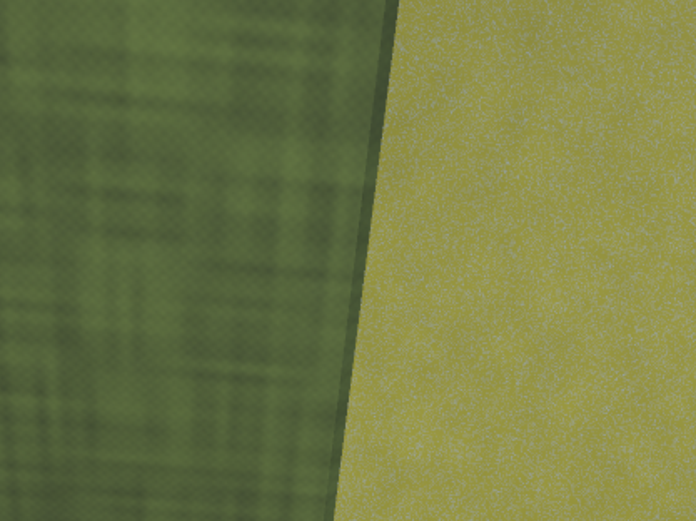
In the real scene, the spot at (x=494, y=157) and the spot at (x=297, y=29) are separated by 79.5 cm, point to point.
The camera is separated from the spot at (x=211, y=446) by 14.5 cm.
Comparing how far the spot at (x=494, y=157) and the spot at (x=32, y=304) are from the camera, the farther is the spot at (x=494, y=157).
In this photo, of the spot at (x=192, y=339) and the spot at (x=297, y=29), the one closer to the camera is the spot at (x=297, y=29).
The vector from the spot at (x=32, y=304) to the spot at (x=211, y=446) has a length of 3.9 cm.
